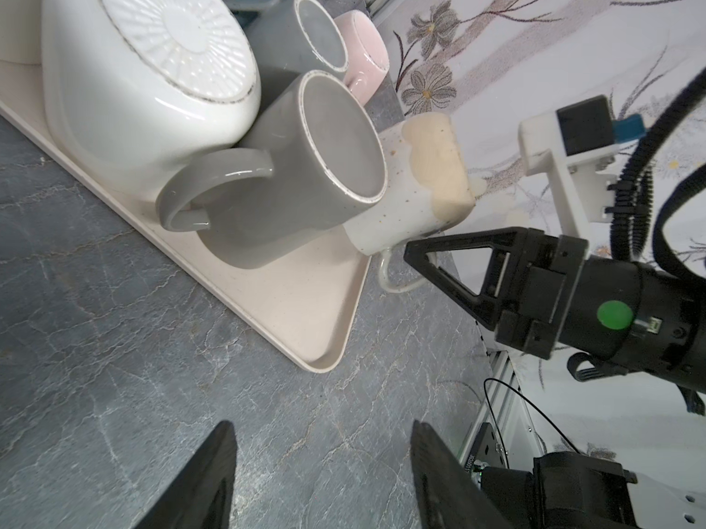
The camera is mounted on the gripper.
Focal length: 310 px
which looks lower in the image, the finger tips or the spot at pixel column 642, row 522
In the image, the spot at pixel column 642, row 522 appears lower than the finger tips.
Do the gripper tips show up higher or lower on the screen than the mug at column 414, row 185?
In the photo, the gripper tips appear lower than the mug at column 414, row 185.
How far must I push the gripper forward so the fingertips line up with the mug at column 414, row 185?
Close to 157 millimetres.
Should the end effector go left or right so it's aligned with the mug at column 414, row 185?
Going by the photo, right.
